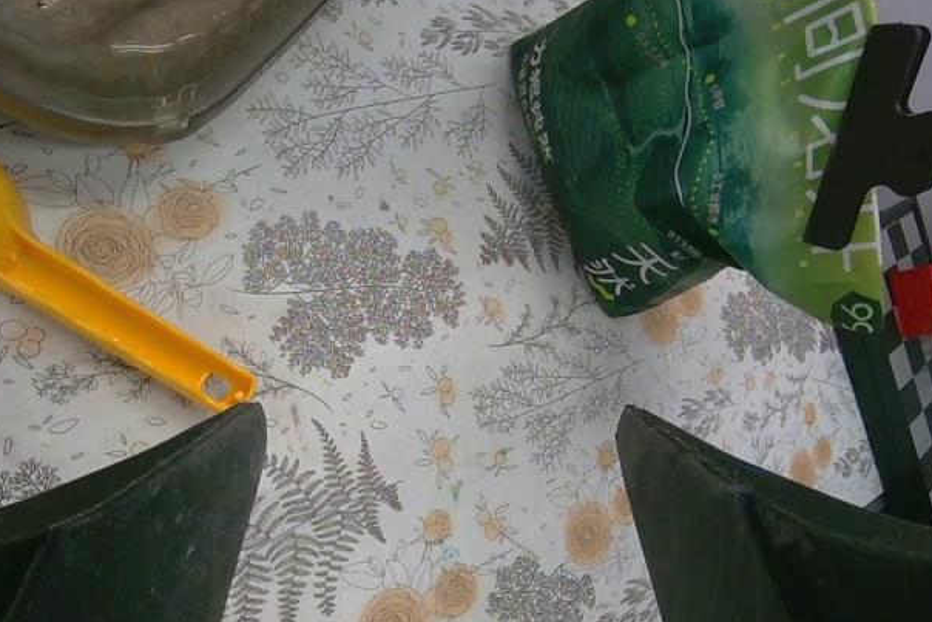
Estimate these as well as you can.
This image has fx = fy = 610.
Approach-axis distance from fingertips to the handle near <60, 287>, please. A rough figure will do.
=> Estimated 10 centimeters.
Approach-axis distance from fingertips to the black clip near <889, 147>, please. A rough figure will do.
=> Estimated 16 centimeters.
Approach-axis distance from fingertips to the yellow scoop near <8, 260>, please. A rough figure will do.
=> Estimated 10 centimeters.
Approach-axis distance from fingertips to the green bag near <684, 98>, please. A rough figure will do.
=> Estimated 22 centimeters.
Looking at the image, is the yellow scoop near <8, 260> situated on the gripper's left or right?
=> It's left for the yellow scoop near <8, 260>.
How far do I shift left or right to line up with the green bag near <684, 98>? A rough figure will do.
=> Maybe 12 centimeters right.
